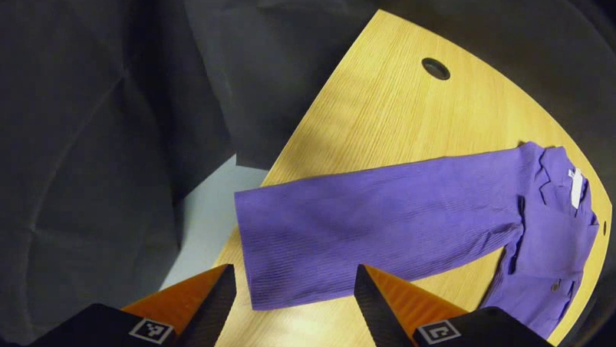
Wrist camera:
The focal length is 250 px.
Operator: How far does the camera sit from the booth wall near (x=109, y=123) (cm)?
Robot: ~34.0 centimeters.
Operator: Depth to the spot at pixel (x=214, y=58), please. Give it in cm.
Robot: ~56.5 centimeters.
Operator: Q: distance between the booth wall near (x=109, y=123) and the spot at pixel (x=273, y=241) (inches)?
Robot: ~15.9 inches.
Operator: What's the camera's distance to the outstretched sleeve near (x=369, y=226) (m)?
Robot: ~0.239 meters.
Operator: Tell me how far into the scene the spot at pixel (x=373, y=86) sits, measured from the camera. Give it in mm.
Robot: ~310 millimeters.
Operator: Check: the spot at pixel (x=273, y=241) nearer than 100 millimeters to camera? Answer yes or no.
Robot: No.
